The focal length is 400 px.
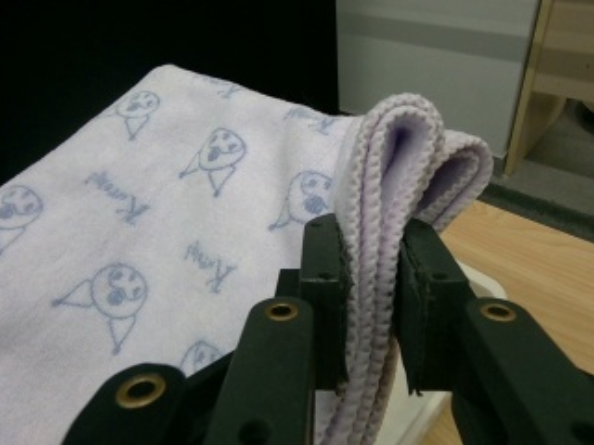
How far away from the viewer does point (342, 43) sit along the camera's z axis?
1.46 metres

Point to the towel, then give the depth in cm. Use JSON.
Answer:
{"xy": [123, 269], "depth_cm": 12.7}

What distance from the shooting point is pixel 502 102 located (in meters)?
1.25

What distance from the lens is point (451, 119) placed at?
1.39 metres

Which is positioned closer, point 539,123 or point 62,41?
point 62,41

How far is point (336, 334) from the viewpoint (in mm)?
77

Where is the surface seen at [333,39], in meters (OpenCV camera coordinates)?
(0.120, -0.599, 1.311)

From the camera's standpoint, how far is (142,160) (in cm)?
15.2

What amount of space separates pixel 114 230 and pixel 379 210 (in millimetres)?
90

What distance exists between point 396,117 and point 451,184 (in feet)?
0.10

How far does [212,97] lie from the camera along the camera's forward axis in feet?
0.54

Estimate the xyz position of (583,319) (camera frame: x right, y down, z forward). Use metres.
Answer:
(0.238, 0.081, 0.314)

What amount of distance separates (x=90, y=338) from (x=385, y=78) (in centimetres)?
149.3

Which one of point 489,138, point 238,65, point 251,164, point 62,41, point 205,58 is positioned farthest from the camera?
point 489,138

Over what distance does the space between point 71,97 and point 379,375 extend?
0.96m

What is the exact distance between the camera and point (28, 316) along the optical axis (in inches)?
4.75

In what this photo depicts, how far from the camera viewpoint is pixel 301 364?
0.06 meters

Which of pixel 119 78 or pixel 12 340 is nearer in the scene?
pixel 12 340
